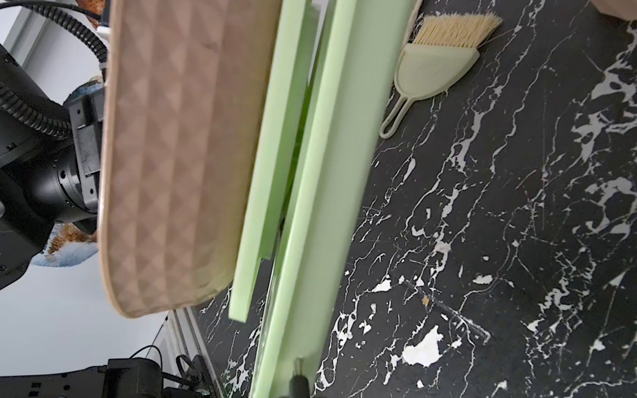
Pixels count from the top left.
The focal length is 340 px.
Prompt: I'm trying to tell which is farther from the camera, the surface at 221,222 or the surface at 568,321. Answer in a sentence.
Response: Of the surface at 221,222 and the surface at 568,321, the one with the larger depth is the surface at 568,321.

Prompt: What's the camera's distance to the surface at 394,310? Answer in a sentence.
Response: In camera coordinates, the surface at 394,310 has a depth of 0.329 m.

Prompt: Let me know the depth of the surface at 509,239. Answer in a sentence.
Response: From the viewpoint of this photo, the surface at 509,239 is 0.280 m away.

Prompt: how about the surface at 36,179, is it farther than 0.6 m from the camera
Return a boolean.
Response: false

